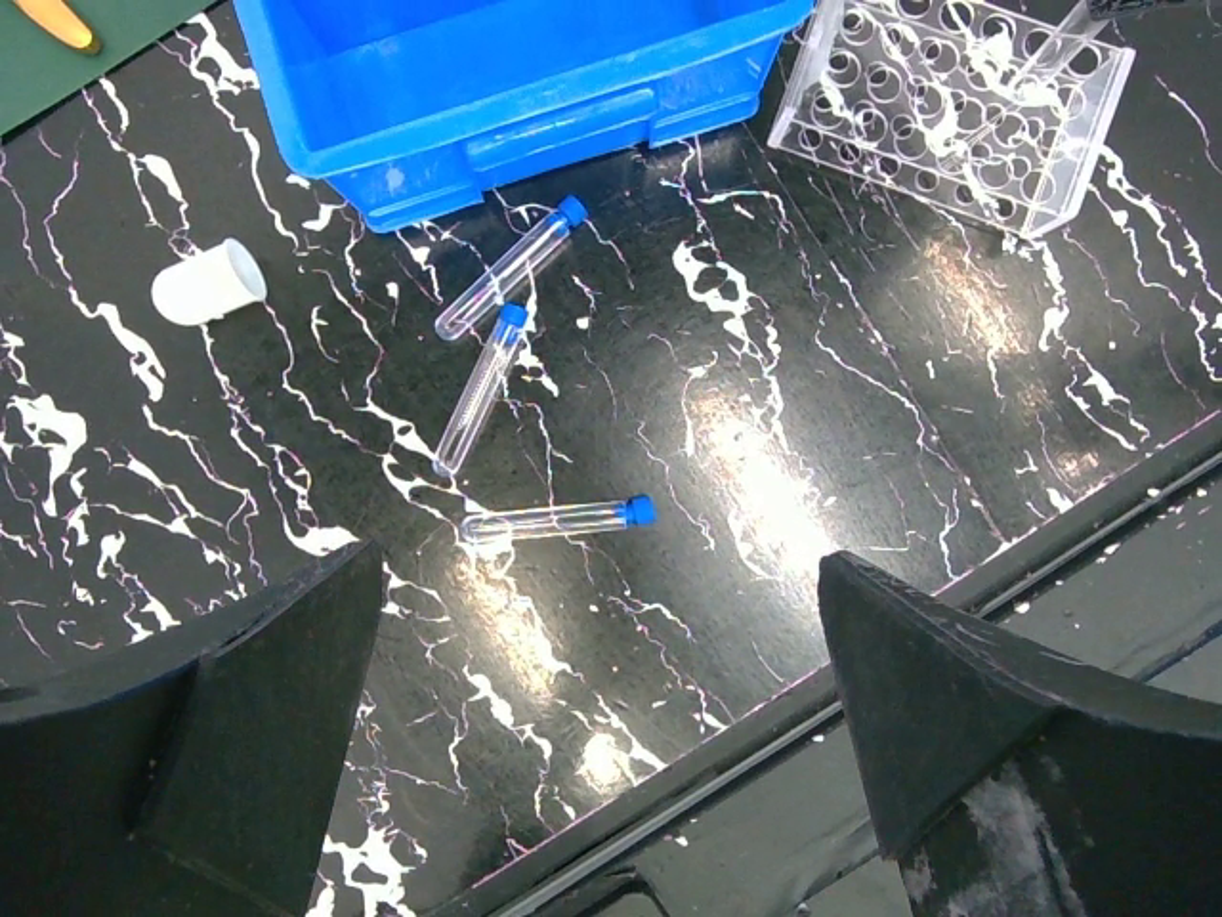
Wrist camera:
Operator: How about the small white cap, does it exceed 70mm across?
Robot: No.
Operator: The small white cap — how long is it, in millimeters?
Robot: 46
Operator: what is distance of the big blue compartmented plastic bin to the camera
Give it in millimeters.
Robot: 340
